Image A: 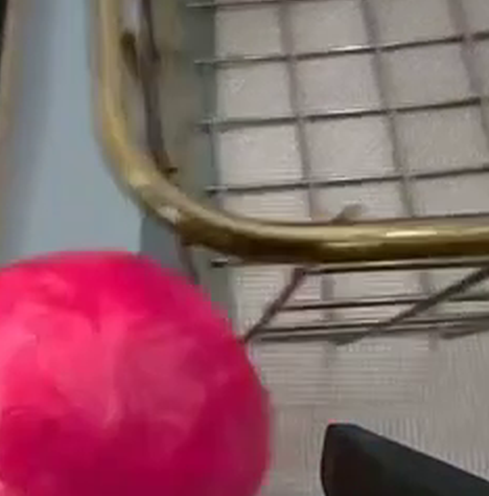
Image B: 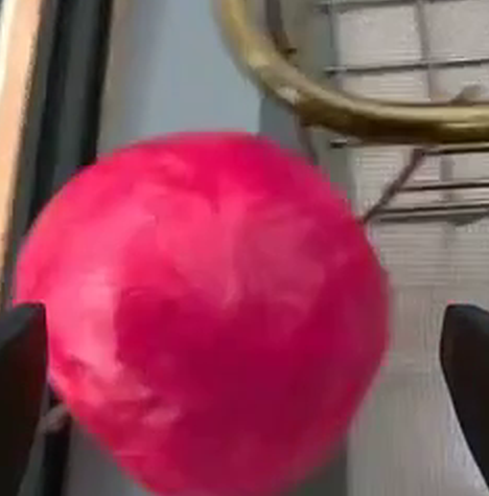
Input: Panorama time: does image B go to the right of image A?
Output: No.
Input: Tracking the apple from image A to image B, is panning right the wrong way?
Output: No.
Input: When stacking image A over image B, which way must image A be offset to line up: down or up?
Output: Up.
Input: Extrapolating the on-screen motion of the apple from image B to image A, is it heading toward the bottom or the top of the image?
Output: The bottom.
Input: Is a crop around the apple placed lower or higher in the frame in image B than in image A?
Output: Higher.
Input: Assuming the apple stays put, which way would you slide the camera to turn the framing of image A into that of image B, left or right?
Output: Left.
